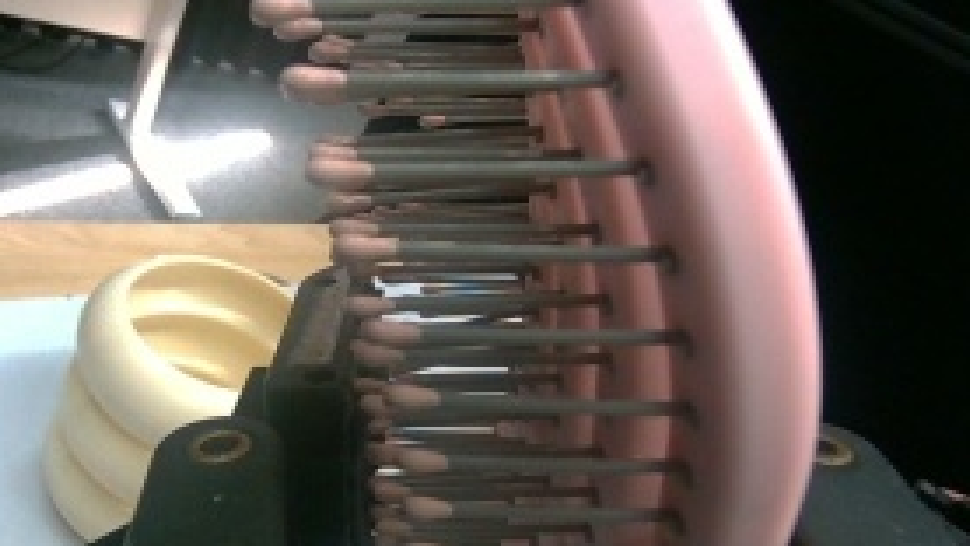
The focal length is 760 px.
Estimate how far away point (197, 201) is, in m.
1.745
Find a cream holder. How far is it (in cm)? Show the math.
Position in the image: (183, 316)
Edge pixels: (46, 474), (240, 267)
Apparent size = √((240 − 46)² + (474 − 267)²) = 284 px
Actual size ≈ 11.4 cm
Depth = focal length × actual size ÷ apparent size = 760 × 11.4 ÷ 284 = 30.5 cm
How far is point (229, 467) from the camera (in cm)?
7.3
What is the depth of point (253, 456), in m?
0.074
